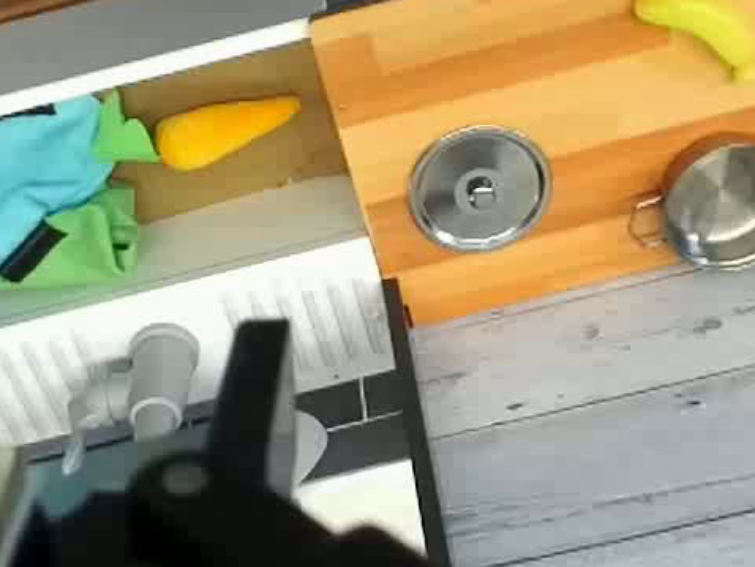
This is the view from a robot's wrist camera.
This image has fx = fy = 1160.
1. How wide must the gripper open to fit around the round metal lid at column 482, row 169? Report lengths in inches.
around 3.9 inches
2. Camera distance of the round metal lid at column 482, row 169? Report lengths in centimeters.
around 80.1 centimeters
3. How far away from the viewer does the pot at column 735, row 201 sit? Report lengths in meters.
around 0.829 meters
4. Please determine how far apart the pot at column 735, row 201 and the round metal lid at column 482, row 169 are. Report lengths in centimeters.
around 18.6 centimeters
